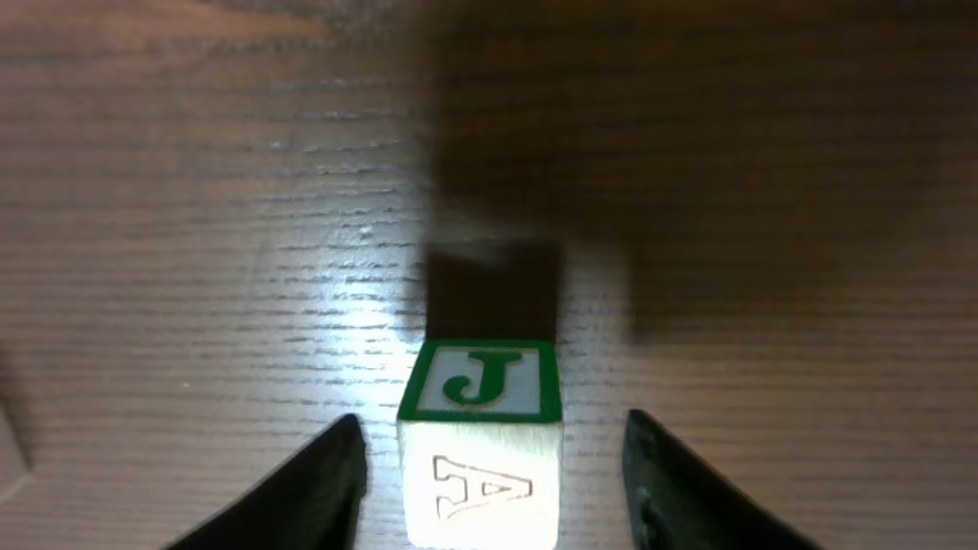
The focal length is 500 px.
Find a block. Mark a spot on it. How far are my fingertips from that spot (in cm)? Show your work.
Where the fingertips would meet: at (483, 455), depth ≈ 9.5 cm
Block: at (480, 413), depth ≈ 8.9 cm
Forward = object depth - fingertip depth = 8.9 - 9.5 = -0.6 cm
Right of the fingertips ≈ -0.1 cm
Down from the fingertips ≈ -1.0 cm
Distance = √(forward² + right² + down²) = √((-0.6)² + (-0.1)² + (-1.0)²) = 1.2 cm
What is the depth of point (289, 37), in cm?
9.2
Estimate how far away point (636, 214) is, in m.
0.101
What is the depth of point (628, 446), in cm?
9.1
